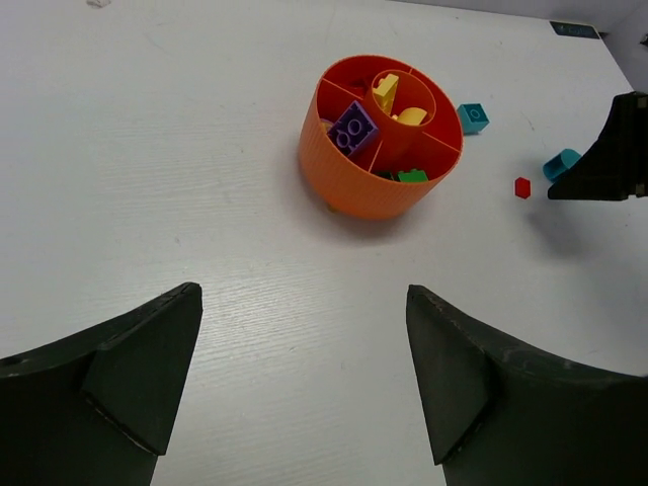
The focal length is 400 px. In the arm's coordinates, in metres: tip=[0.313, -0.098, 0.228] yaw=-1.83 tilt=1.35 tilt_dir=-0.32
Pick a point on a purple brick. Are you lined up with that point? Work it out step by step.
Purple brick: pixel (353, 126)
Going straight down, the gripper lands at: (237, 373)
Gap right in the image: about 0.069 m
Gap up in the image: about 0.196 m
Image right, in the arm's axes = (cos(yaw), sin(yaw)) = (cos(-1.83), sin(-1.83)) = (-0.256, -0.967)
Image up, in the arm's axes = (-sin(yaw), cos(yaw)) = (0.967, -0.256)
Move = gap right * image right + gap up * image up = 0.069 * (-0.256, -0.967) + 0.196 * (0.967, -0.256) = (0.172, -0.117) m
Goal = tip + move = (0.313, -0.098) + (0.172, -0.117) = (0.485, -0.215) m
Length of the move = sqrt(0.172^2 + (-0.117)^2) = 0.208 m
Lined up (within 0.02 m)? 0.208 >= 0.02, so no
